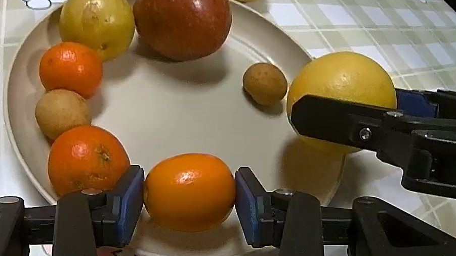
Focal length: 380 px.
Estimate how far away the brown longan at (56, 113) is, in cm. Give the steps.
Real span ~ 2.7 cm
Endpoints: (37, 123), (85, 99)
Span in the image = sqrt((85 - 37)**2 + (123 - 99)**2) = 54 px
Depth = focal length * real span / span in the image = 380 * 2.7 / 54 = 19.0 cm
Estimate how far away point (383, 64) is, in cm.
32.2
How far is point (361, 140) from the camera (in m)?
0.14
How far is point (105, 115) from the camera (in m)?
0.21
